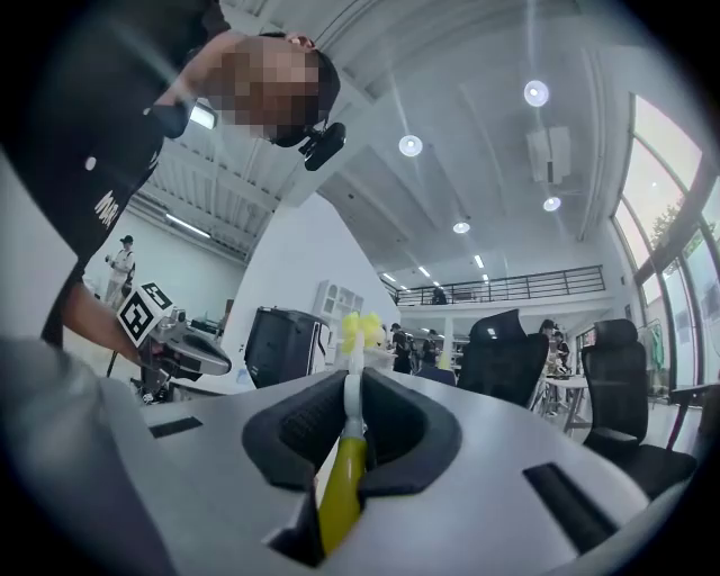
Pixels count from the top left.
Q: Depth reading at the point at column 430, row 258 in cm?
A: 703 cm
Q: What's the camera's distance to the point at column 348, row 181 in cm?
A: 496 cm
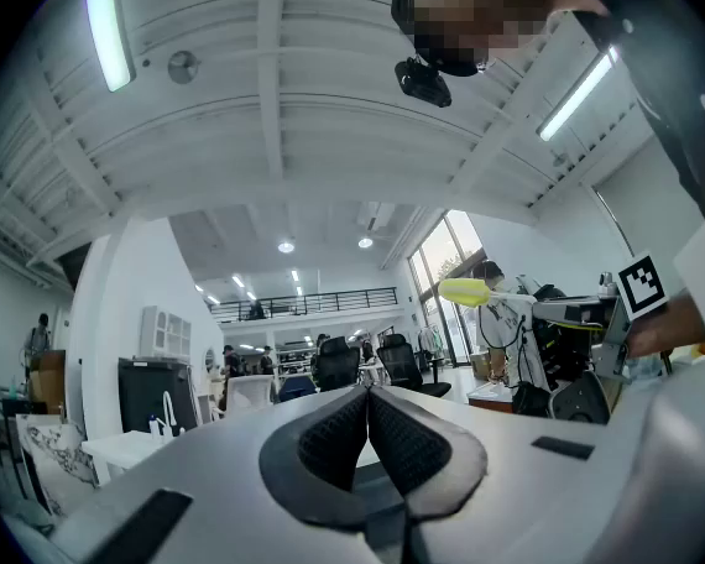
Q: Depth reading at the point at column 291, row 233 in cm?
A: 657 cm
Q: What's the camera's distance to the point at column 293, row 177 in cm?
A: 152 cm
